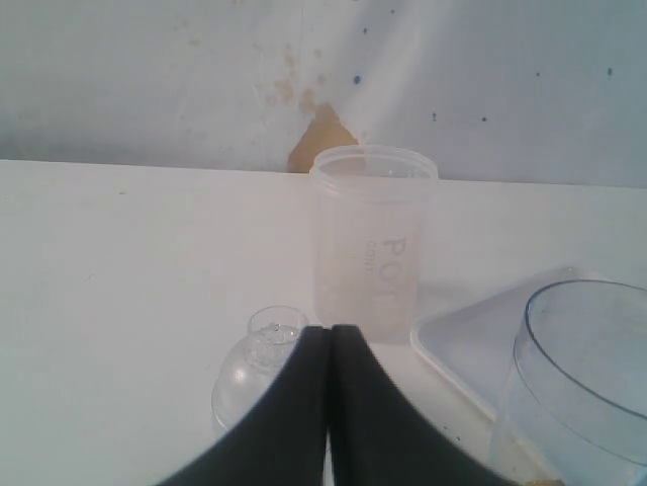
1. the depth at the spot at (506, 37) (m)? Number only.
0.625
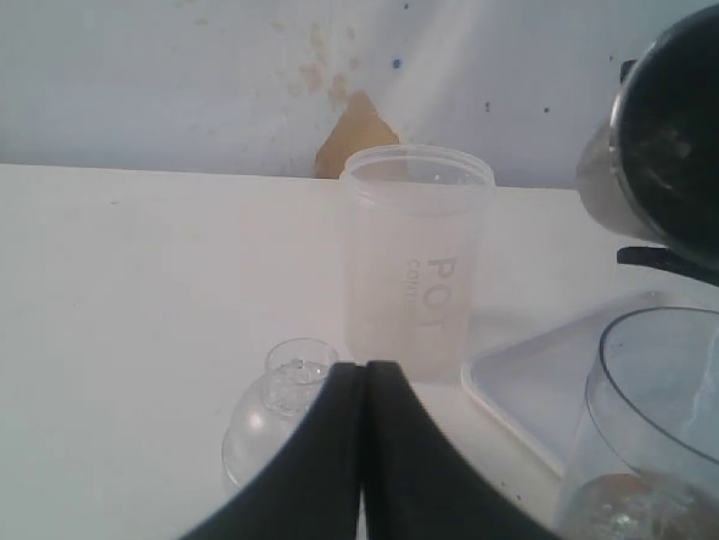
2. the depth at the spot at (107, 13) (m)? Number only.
0.623
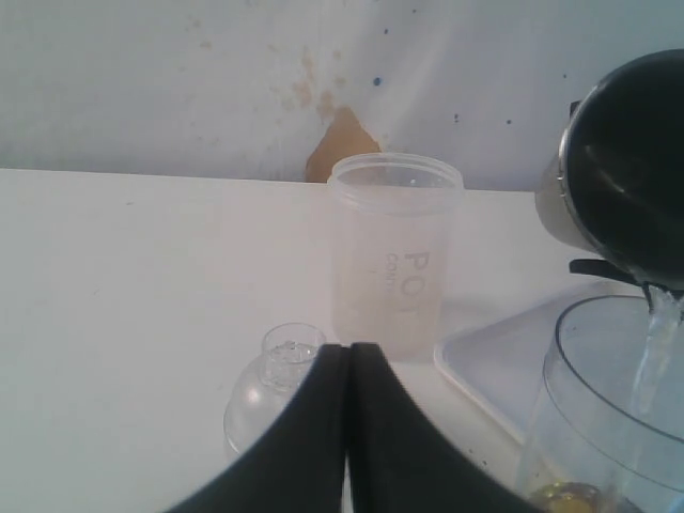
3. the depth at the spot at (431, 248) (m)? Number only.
0.361
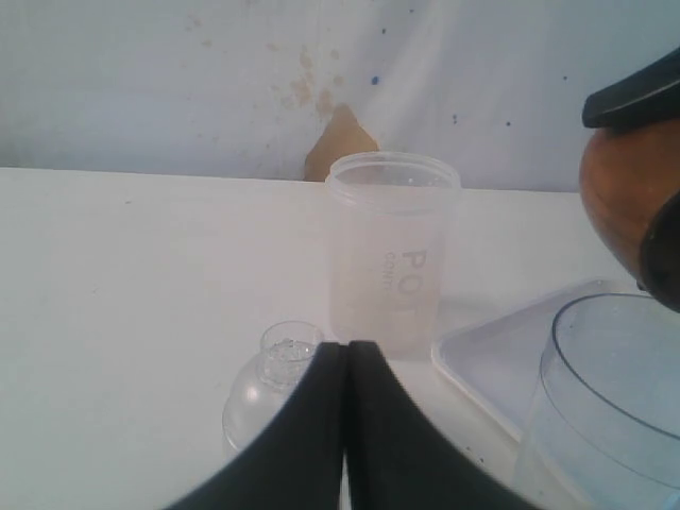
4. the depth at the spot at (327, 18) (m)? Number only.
0.622
